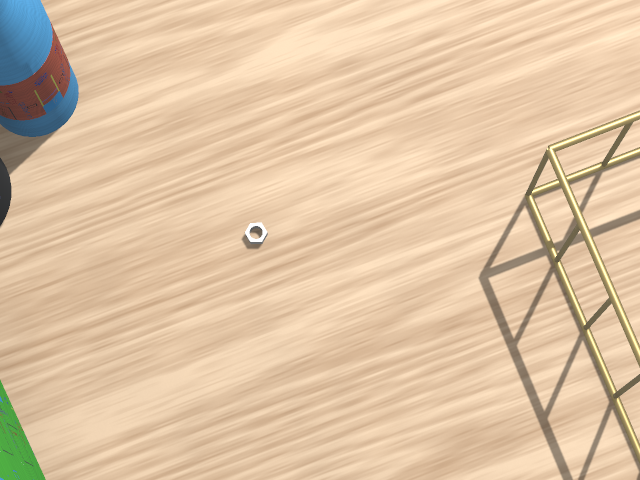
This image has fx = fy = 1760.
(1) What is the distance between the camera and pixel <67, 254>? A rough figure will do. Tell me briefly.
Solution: Roughly 1146 millimetres.
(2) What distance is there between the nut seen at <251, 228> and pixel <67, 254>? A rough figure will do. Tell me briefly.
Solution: I get 121 millimetres.
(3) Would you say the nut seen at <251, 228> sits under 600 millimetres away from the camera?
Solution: no
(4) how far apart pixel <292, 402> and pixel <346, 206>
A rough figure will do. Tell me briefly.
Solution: Around 133 millimetres.
